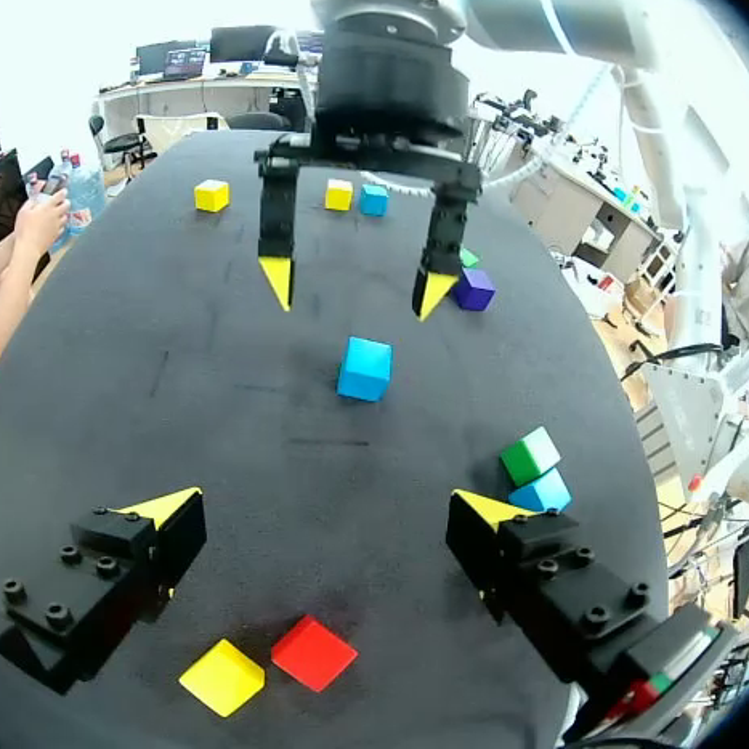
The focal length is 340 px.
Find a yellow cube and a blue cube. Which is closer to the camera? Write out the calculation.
Yellow cube: pixel (210, 194), depth ≈ 34.3 cm
Blue cube: pixel (364, 376), depth ≈ 21.8 cm
Compare the depths: 21.8 < 34.3
Answer: blue cube
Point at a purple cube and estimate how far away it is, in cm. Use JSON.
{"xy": [475, 291], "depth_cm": 29.8}
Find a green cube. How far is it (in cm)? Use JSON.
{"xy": [531, 456], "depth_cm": 20.1}
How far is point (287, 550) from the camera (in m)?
0.176
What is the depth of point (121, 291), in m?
0.270
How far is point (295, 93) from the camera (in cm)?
172.1
